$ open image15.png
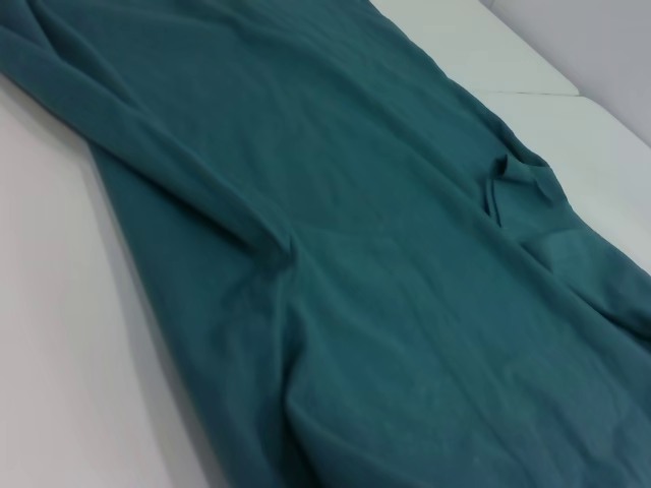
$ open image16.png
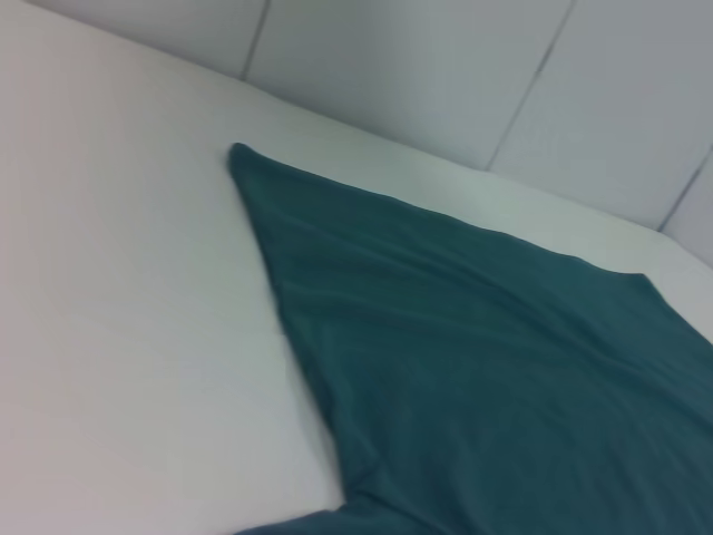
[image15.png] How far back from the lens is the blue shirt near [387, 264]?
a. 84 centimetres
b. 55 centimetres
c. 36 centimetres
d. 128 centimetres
c
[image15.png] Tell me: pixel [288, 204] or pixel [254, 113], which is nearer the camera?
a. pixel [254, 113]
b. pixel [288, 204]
b
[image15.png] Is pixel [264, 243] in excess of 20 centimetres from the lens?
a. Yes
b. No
a
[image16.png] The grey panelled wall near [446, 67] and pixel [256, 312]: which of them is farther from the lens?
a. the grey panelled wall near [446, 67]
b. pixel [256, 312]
a
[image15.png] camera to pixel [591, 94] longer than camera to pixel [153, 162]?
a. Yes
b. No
a
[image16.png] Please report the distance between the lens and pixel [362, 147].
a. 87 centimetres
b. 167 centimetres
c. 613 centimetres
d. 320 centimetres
a
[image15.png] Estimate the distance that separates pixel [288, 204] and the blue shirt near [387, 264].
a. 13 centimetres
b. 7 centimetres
b
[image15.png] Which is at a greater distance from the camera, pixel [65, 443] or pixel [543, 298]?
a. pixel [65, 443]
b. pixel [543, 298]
b
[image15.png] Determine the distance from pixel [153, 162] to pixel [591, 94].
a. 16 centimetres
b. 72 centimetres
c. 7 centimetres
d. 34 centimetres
b
